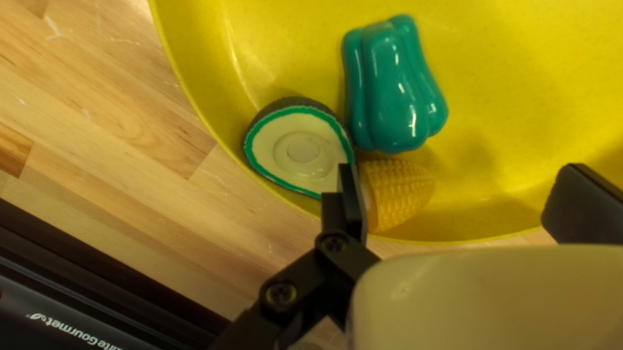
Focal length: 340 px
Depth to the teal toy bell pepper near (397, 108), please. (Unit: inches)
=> ~5.7 inches
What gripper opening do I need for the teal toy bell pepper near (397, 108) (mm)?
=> ~38 millimetres
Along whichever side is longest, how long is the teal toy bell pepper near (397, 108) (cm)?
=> ~5.6 centimetres
